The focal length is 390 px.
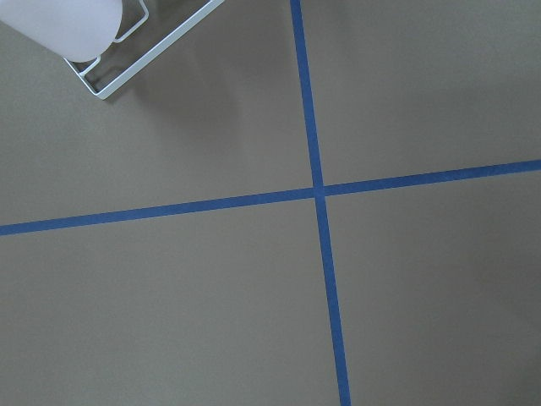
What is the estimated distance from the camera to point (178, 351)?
14.91 inches

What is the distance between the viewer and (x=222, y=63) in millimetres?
388

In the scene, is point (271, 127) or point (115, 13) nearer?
point (115, 13)

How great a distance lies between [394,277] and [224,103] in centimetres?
23.3

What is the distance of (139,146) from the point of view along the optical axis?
0.390m

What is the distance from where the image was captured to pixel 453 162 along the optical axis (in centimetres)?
37.0

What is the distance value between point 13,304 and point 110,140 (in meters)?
0.189

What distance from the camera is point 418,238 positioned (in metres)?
0.369

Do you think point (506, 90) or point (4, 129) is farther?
point (4, 129)

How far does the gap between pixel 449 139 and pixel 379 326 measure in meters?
0.188

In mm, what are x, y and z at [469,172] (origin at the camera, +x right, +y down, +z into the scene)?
(186, -31, 368)

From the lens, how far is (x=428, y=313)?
0.365 m

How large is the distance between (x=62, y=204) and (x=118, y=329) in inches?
5.37

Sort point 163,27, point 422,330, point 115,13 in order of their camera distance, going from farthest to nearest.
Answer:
point 163,27
point 422,330
point 115,13

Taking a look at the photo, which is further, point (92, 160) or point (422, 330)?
point (92, 160)

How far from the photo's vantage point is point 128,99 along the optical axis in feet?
1.287

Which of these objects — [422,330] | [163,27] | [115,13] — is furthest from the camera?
[163,27]

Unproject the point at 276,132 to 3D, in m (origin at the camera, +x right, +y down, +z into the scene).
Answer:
(0.006, -0.071, 0.381)

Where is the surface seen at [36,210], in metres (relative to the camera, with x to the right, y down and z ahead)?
(-0.235, 0.005, 0.393)

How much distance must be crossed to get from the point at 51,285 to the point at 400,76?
398 millimetres

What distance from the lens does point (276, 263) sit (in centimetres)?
37.6

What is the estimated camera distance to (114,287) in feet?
1.264

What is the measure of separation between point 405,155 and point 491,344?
0.192 metres
